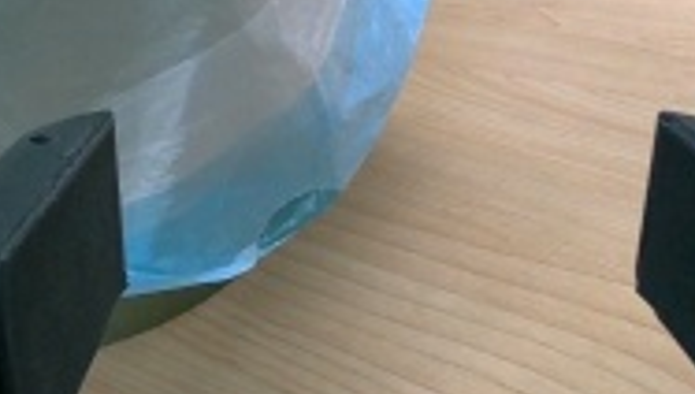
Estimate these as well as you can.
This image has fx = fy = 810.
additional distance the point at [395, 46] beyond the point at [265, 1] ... 5.0 centimetres
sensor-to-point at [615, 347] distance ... 22.3 centimetres
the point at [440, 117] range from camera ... 32.8 centimetres
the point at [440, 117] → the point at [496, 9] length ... 9.8 centimetres
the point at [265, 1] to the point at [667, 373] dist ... 13.7 centimetres
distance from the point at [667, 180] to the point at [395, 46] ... 13.6 centimetres
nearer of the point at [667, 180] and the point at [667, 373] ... the point at [667, 180]
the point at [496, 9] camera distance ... 39.6 centimetres
